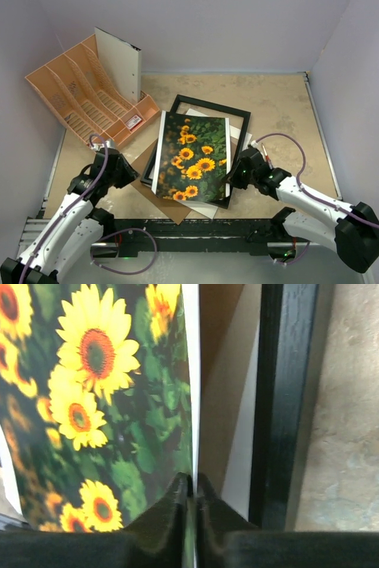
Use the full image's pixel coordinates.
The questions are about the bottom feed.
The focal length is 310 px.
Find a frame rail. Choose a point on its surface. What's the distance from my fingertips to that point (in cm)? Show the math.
Where the fingertips would meet: pixel (190, 479), depth ≈ 15.0 cm
Frame rail: pixel (284, 392), depth ≈ 12.8 cm
Forward = object depth - fingertip depth = 12.8 - 15.0 = -2.2 cm
Right of the fingertips ≈ 4.0 cm
Down from the fingertips ≈ -3.8 cm
Straight-line distance = √(forward² + right² + down²) = √((-2.2)² + 4.0² + (-3.8)²) = 5.9 cm
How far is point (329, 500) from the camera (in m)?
0.156
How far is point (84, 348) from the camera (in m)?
0.184
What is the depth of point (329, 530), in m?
0.164
